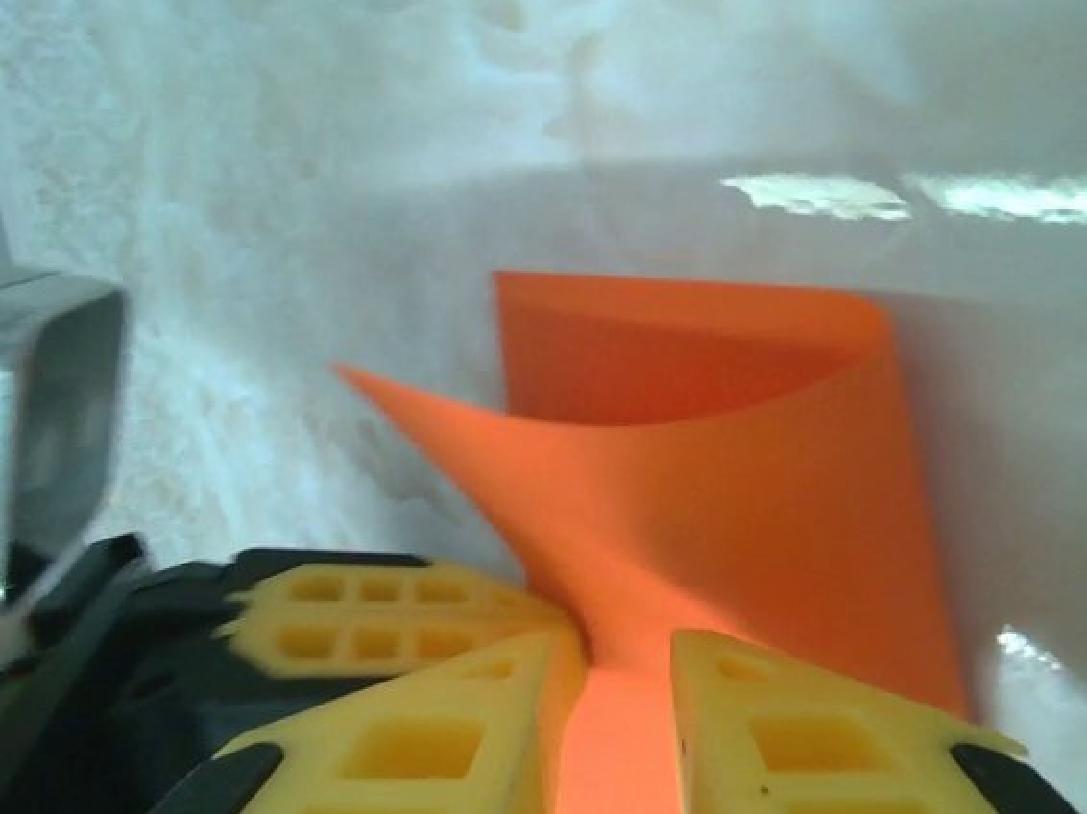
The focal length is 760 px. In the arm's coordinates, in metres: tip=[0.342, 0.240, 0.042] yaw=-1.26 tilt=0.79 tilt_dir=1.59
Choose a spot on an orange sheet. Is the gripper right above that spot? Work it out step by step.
Orange sheet: at (778, 461)
Where the gripper would land: (721, 599)
Offset right in the picture ≈ 0.008 m
Offset up in the picture ≈ 0.023 m
Picture right, in the arm's axes = (cos(yaw), sin(yaw)) = (cos(-1.26), sin(-1.26)) = (0.306, -0.952)
Picture up, in the arm's axes = (-sin(yaw), cos(yaw)) = (0.952, 0.306)
Move = offset right · picture right + offset up · picture up = 0.008 · (0.306, -0.952) + 0.023 · (0.952, 0.306) = (0.024, -0.001) m
New position = tip + move = (0.342, 0.240) + (0.024, -0.001) = (0.366, 0.239) m
Distance to move = √(0.024² + (-0.001)²) = 0.024 m
Lined up (within 0.02 m)? 0.024 ≥ 0.02, so no
